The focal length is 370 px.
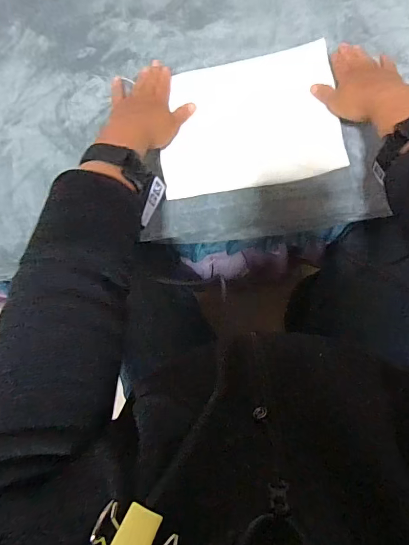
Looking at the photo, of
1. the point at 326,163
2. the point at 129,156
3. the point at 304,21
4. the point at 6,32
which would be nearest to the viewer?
the point at 129,156

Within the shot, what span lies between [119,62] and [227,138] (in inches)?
7.71

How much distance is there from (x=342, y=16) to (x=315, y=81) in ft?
0.369

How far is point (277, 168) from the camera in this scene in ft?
1.563

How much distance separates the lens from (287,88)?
0.486 m

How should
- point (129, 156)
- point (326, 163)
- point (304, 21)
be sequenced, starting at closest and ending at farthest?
point (129, 156)
point (326, 163)
point (304, 21)

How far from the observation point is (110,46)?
0.540m

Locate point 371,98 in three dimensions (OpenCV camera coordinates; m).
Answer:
(0.184, -0.191, 0.395)

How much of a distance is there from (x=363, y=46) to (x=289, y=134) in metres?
0.158

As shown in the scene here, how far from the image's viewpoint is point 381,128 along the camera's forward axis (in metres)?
0.379

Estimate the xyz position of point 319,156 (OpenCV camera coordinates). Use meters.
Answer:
(0.147, -0.148, 0.459)

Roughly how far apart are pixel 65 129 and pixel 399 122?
0.418 m

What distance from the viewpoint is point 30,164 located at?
0.523 meters

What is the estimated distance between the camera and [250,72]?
0.505 metres

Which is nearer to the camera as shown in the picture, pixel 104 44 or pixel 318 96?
pixel 318 96

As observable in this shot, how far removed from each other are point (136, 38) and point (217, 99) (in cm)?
15.2

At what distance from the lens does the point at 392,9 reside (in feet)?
1.591

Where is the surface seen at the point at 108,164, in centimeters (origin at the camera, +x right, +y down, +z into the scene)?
(-9.7, -11.1, 38.7)

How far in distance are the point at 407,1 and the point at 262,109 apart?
0.791ft

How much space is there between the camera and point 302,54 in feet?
1.600

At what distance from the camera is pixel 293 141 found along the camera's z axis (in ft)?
1.554

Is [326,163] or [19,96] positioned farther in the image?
[19,96]

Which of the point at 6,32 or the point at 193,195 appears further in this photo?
the point at 6,32
